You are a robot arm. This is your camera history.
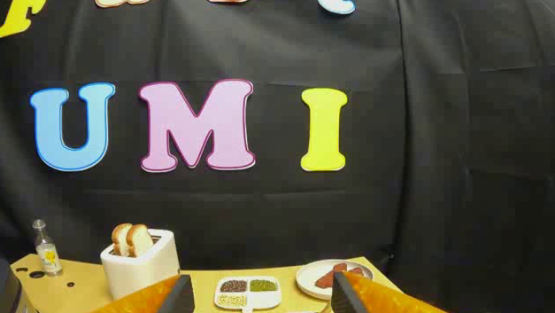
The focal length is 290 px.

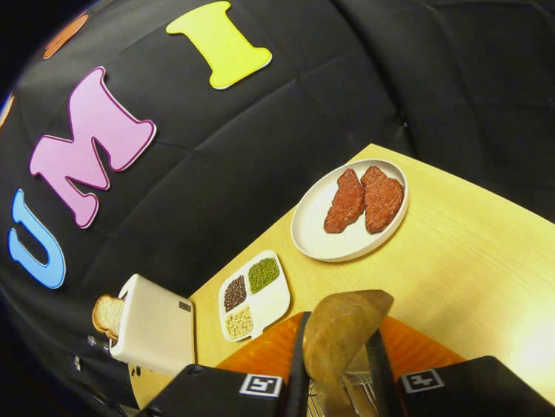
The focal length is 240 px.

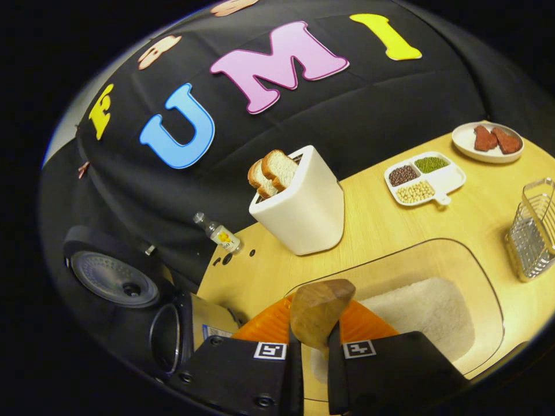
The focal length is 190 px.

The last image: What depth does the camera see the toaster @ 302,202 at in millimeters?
The camera sees the toaster @ 302,202 at a depth of 318 mm.

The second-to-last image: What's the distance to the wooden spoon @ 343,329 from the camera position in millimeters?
The camera is separated from the wooden spoon @ 343,329 by 81 mm.

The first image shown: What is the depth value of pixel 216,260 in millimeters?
The estimated depth of pixel 216,260 from the camera is 886 mm.

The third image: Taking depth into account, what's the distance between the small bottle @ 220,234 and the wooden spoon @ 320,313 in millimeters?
Straight-line distance, the small bottle @ 220,234 to the wooden spoon @ 320,313: 559 mm.

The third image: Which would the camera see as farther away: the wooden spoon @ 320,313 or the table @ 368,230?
Measured from the camera, the farther of the wooden spoon @ 320,313 and the table @ 368,230 is the table.

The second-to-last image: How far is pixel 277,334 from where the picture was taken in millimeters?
The distance between the lens and pixel 277,334 is 112 mm.

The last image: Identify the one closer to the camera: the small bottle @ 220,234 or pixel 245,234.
Out of the small bottle @ 220,234 and pixel 245,234, closest to the camera is the small bottle @ 220,234.

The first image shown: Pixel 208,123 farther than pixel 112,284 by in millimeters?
Taking pixel 112,284 as the reference, pixel 208,123 is farther away by 371 mm.

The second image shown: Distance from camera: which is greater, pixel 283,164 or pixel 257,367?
Between pixel 283,164 and pixel 257,367, the one lying at greater depth is pixel 283,164.

